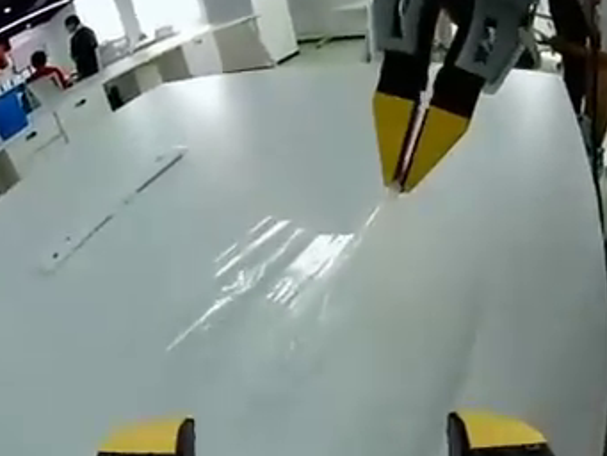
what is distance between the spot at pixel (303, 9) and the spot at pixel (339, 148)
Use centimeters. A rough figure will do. Around 492 centimeters, point to point.
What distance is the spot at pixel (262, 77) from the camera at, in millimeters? Roughly 951 millimeters.
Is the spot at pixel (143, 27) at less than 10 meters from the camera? Yep
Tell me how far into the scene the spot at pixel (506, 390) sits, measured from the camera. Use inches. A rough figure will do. The spot at pixel (506, 390) sits about 8 inches away.
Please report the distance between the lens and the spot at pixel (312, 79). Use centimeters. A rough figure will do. Roughly 82 centimeters from the viewpoint.
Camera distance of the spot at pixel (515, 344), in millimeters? Roughly 219 millimeters.
